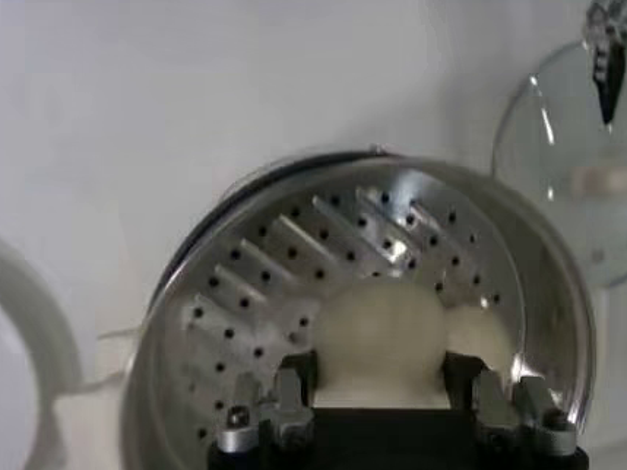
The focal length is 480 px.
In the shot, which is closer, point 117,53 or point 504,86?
point 117,53

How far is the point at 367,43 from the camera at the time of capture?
0.457 meters

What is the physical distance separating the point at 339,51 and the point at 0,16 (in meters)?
0.272

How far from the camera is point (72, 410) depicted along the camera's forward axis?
0.261 meters

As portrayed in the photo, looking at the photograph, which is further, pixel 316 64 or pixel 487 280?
pixel 316 64

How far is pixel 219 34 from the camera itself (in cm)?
43.1

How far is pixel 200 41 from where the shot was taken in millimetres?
429

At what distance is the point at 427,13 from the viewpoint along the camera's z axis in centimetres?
46.3

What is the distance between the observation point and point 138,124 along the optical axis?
429mm

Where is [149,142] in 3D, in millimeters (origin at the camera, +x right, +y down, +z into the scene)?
(-141, -80, 433)

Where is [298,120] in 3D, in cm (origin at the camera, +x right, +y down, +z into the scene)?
(-1.3, -10.7, 45.6)

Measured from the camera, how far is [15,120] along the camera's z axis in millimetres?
409

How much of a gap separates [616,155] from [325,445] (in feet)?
1.769

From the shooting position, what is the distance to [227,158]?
44.8cm

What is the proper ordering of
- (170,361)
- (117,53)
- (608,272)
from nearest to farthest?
(170,361) → (117,53) → (608,272)

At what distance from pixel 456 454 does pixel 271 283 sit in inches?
8.01

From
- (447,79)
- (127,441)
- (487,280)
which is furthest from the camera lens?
(447,79)

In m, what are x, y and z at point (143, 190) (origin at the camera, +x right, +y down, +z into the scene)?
(-0.148, -0.039, 0.438)

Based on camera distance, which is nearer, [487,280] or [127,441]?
[127,441]

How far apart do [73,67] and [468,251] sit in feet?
1.149

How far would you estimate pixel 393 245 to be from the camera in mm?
340

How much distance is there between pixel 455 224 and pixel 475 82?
0.213 m

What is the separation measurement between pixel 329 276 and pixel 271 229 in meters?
0.053
